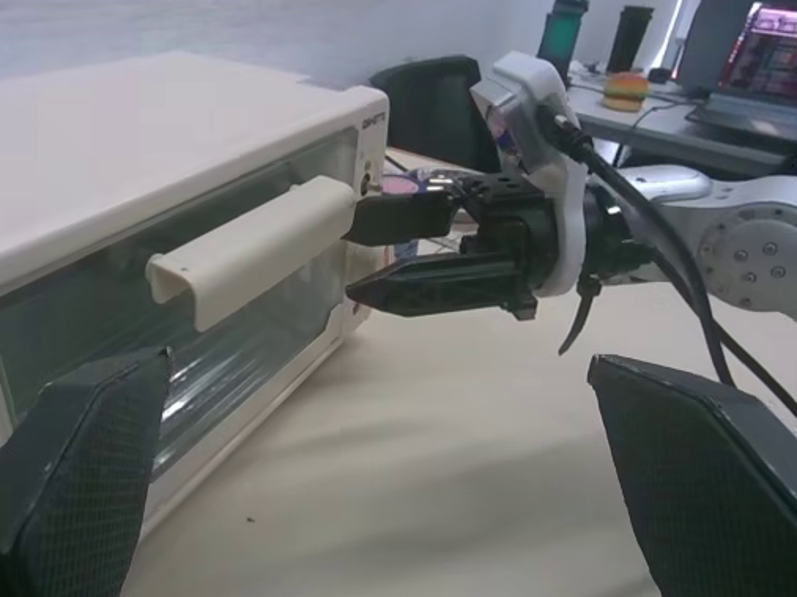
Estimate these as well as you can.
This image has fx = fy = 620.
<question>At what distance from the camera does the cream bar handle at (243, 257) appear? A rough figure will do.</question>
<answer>10 inches.</answer>
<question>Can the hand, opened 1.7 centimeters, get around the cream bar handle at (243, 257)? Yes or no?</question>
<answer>No.</answer>
